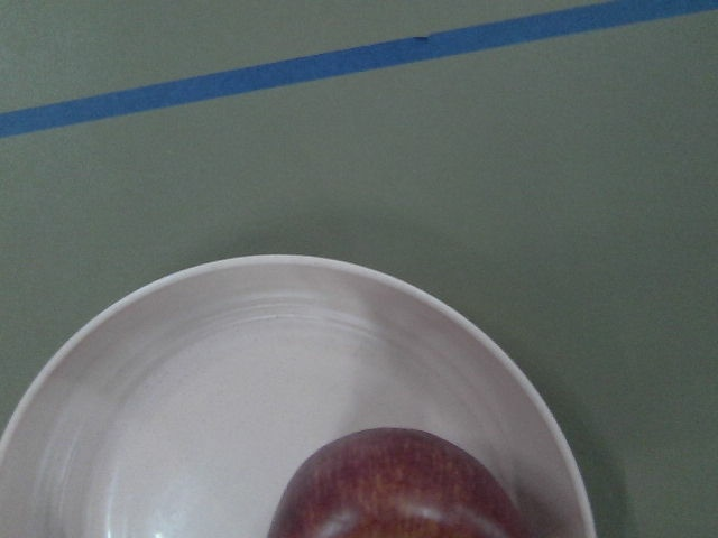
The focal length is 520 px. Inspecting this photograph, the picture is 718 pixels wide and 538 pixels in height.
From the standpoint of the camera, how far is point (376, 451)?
14.0cm

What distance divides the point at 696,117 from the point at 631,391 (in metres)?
0.103

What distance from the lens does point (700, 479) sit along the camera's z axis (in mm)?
182

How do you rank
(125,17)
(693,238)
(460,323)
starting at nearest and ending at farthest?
(460,323)
(693,238)
(125,17)

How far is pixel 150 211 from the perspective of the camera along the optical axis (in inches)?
8.06

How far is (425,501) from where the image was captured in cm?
12.9

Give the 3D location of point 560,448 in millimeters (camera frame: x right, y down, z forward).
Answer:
(63, 56, 164)

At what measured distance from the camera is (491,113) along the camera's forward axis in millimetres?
196

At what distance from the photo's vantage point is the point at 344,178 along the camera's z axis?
0.199 meters

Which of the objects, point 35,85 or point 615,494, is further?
point 35,85

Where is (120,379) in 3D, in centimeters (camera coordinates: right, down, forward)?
(-8.7, 3.9, 18.9)

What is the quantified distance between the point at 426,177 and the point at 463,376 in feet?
0.244

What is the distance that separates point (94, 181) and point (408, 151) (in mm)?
125

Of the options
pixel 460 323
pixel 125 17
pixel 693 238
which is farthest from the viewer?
pixel 125 17

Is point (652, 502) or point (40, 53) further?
point (40, 53)

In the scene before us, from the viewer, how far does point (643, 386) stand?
0.610ft

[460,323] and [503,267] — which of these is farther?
[503,267]

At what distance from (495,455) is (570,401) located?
0.034 m

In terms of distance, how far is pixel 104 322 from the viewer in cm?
17.5

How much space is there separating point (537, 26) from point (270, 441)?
0.185 m

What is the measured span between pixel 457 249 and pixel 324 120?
0.233 feet

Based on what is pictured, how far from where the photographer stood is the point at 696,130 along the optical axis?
19.0 cm

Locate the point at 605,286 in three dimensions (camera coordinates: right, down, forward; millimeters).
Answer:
(90, 6, 189)
